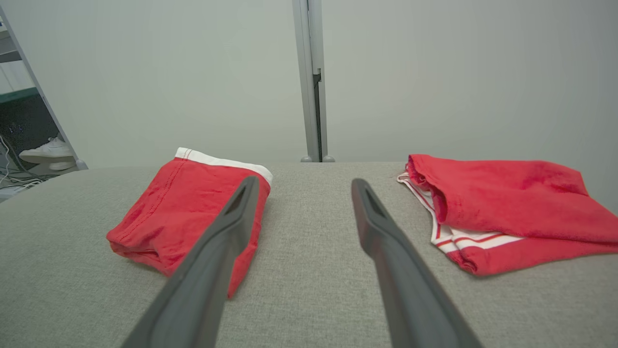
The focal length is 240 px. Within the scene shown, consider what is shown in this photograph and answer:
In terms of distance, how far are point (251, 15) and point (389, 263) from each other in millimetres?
701

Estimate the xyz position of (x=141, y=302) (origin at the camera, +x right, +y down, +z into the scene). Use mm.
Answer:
(-154, 125, 214)

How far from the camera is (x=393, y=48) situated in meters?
0.587

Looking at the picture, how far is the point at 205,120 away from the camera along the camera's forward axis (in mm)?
773

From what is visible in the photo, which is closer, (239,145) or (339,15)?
(339,15)

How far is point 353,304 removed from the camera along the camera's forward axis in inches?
7.76

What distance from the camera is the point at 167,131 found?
2.695 ft

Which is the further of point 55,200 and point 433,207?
point 55,200

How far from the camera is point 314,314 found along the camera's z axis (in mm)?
193

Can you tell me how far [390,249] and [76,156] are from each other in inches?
52.97

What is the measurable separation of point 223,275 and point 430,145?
28.93 inches

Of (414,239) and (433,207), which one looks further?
(433,207)

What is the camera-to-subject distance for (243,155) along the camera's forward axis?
809 mm

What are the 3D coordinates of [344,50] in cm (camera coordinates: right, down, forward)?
(9.7, -30.2, 60.9)

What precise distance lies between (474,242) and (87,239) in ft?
1.487

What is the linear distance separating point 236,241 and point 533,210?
318 millimetres

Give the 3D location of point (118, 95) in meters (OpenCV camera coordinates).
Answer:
(-0.641, -0.245, 0.792)

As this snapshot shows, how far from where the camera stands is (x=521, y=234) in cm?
23.2

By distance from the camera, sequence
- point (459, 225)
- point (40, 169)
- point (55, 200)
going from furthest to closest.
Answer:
1. point (40, 169)
2. point (55, 200)
3. point (459, 225)

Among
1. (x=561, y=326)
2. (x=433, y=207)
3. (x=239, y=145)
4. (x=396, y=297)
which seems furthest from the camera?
(x=239, y=145)

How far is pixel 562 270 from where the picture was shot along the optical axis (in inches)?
8.11

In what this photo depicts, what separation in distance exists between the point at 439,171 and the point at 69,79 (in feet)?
3.799

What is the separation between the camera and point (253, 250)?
0.240 meters
